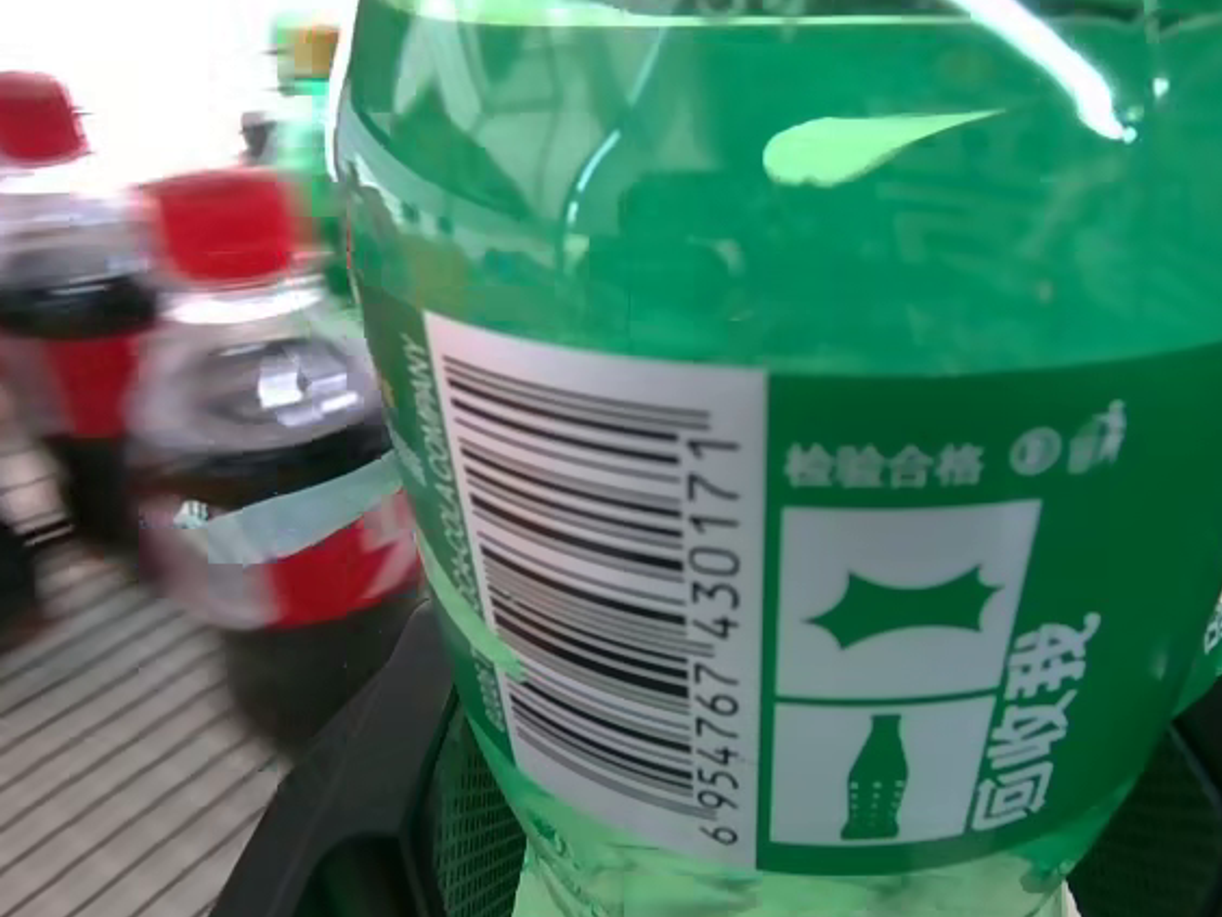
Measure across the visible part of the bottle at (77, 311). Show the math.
Actual span: about 12.6 cm
Edges: (77, 534), (78, 126)
Span in pixels = sqrt((78 - 77)^2 + (534 - 126)^2) = 408 px
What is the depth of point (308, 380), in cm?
19.0
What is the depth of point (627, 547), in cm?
5.2
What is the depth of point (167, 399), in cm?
18.2
